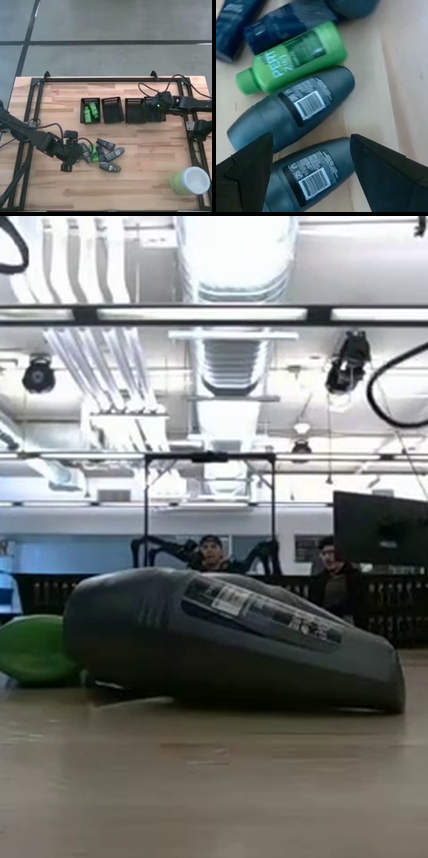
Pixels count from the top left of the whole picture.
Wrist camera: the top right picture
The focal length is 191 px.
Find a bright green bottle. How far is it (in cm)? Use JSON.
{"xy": [293, 56], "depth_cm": 15.7}
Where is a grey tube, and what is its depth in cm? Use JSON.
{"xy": [310, 176], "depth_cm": 14.0}
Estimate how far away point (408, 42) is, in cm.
17.2
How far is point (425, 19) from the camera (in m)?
0.172
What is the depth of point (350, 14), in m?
0.161
